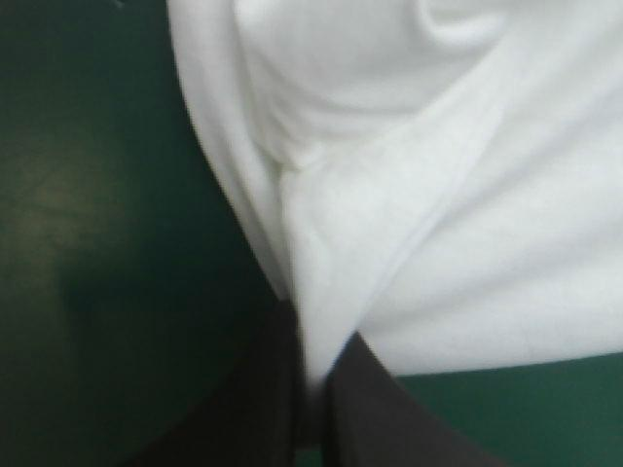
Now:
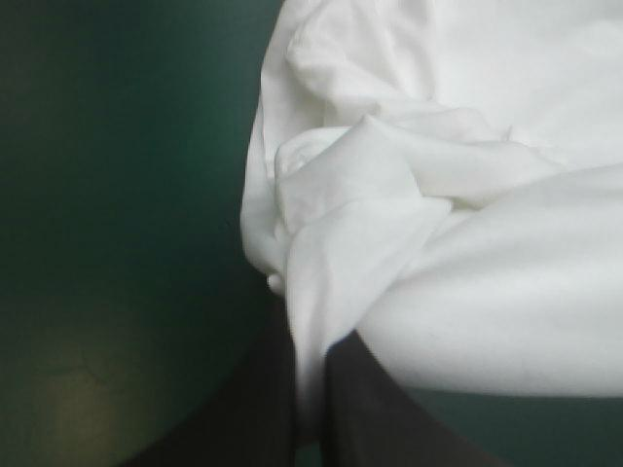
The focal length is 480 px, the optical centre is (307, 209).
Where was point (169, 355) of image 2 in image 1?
[17, 314]
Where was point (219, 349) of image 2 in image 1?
[130, 302]
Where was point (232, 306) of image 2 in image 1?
[151, 213]
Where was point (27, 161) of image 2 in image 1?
out of view
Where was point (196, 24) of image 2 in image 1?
out of view
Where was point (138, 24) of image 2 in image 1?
out of view
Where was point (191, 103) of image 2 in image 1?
out of view
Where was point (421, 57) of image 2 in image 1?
out of view
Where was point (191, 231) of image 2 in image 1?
[19, 16]
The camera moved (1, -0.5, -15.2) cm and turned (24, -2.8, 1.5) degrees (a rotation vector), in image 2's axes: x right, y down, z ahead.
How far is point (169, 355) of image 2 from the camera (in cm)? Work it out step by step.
In image 1: (17, 314)
Lens distortion: small
Corrected for the turn = (17, 314) rotated by (-24, 2.8, -1.5) degrees = (-2, 564)
Shift in y = 564 − 355 = 209 px
Pixels from centre = 564 − 209 = 355 px
Depth = (focal length × move down − pixels from centre × move ahead) / shift = (480 × (-0.5) − 355 × (-15.2)) / 209 = (-240 − (-5396)) / 209 = 5156 / 209 = 24.7 cm
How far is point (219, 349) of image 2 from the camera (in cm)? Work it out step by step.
In image 1: (130, 302)
Lens distortion: small
Corrected for the turn = (130, 302) rotated by (-24, 2.8, -1.5) degrees = (130, 546)
Shift in y = 546 − 349 = 197 px
Pixels from centre = 546 − 209 = 337 px
Depth = (focal length × move down − pixels from centre × move ahead) / shift = (480 × (-0.5) − 337 × (-15.2)) / 197 = (-240 − (-5122.4)) / 197 = 4882.4 / 197 = 24.8 cm
